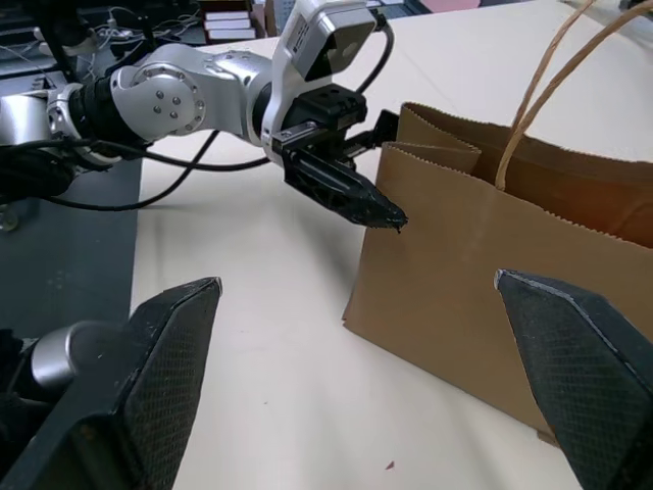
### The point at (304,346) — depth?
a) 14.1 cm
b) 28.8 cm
b) 28.8 cm

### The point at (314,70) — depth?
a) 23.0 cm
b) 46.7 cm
a) 23.0 cm

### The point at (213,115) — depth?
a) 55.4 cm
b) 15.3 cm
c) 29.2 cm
c) 29.2 cm

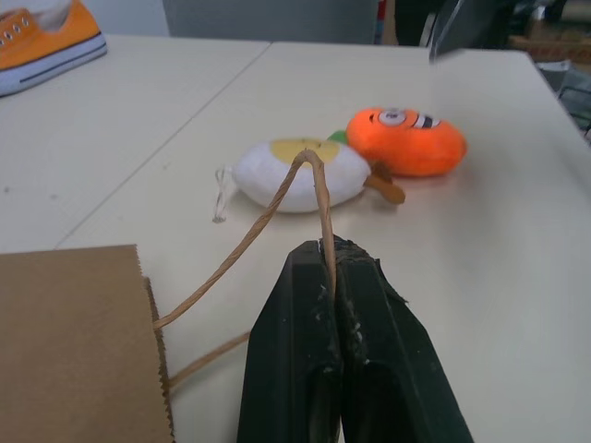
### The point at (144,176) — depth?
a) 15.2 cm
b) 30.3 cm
b) 30.3 cm

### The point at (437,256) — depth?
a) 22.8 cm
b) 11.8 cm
a) 22.8 cm

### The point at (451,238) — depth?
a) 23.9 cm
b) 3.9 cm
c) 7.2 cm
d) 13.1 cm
a) 23.9 cm

